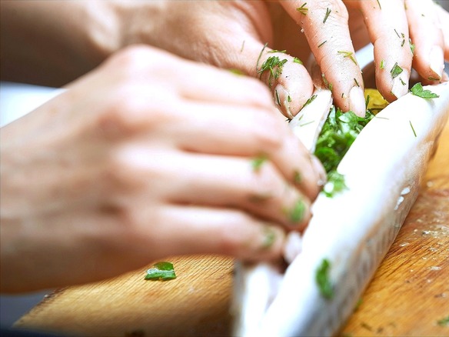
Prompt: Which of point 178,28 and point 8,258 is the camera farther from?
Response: Probably point 178,28.

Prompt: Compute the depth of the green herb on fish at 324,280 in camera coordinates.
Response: It's about 32.6 centimeters away.

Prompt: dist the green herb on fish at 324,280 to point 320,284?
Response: Just about 0.2 centimeters.

